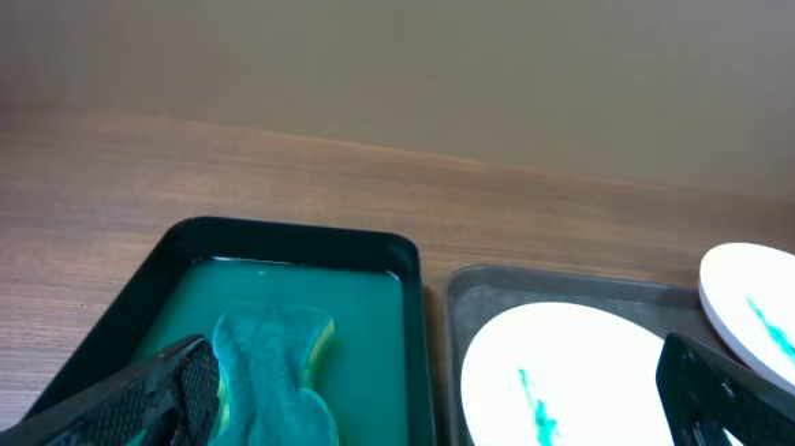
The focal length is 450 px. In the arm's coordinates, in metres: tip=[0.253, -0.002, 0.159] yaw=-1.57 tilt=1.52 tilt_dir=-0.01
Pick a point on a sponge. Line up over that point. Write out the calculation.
Sponge: pixel (273, 363)
Going straight down, the gripper lands: below the image
Offset right in the image: about -0.069 m
Offset up in the image: about 0.105 m
Image right, in the arm's axes = (cos(yaw), sin(yaw)) = (cos(-1.57), sin(-1.57)) = (0.001, -1.000)
Image up, in the arm's axes = (-sin(yaw), cos(yaw)) = (1.000, 0.001)
Move = offset right * image right + offset up * image up = -0.069 * (0.001, -1.000) + 0.105 * (1.000, 0.001) = (0.105, 0.069) m
Goal = tip + move = (0.253, -0.002) + (0.105, 0.069) = (0.358, 0.067) m
Distance to move = sqrt(0.105^2 + 0.069^2) = 0.126 m
Lined up already (within 0.02 m)? 0.126 >= 0.02, so no
